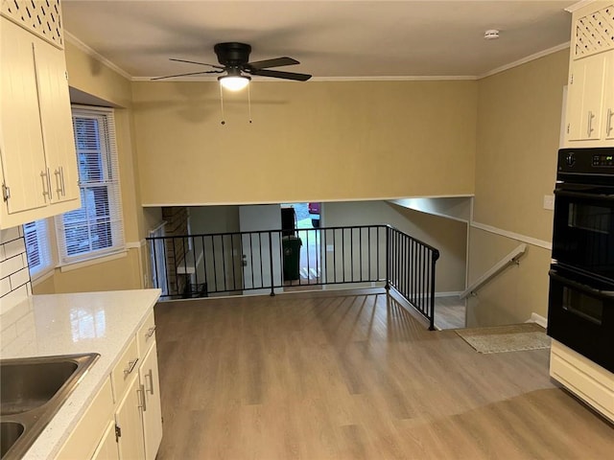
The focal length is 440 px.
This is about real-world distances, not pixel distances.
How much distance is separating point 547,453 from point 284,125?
4095mm

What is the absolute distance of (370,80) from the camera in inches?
209

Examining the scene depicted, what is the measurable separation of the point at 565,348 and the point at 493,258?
2.35 metres

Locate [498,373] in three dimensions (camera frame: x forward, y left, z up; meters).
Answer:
(3.45, -1.50, -1.12)

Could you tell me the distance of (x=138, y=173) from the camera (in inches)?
202

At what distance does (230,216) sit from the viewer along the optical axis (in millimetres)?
9891

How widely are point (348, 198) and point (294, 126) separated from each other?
1121 millimetres

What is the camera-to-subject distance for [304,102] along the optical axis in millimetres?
5266

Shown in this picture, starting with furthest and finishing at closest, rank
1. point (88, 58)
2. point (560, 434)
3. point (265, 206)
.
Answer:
point (265, 206), point (88, 58), point (560, 434)

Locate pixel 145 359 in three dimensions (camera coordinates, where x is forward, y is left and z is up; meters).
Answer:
(2.30, 0.84, -0.68)

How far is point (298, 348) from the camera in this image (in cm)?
401

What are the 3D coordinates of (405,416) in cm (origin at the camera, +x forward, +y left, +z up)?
(295, -66, -125)

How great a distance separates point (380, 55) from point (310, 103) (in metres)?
1.30

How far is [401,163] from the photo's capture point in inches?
218

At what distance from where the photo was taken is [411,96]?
5402mm

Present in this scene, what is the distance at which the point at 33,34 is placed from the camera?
209cm

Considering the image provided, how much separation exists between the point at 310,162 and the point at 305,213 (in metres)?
10.0

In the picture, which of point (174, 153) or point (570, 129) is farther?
point (174, 153)

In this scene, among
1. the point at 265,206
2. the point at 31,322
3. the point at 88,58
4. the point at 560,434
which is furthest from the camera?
the point at 265,206

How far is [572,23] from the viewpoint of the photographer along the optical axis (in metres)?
2.89

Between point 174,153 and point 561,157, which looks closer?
point 561,157

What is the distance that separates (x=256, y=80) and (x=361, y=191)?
183cm

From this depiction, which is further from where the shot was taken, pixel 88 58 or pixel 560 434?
pixel 88 58
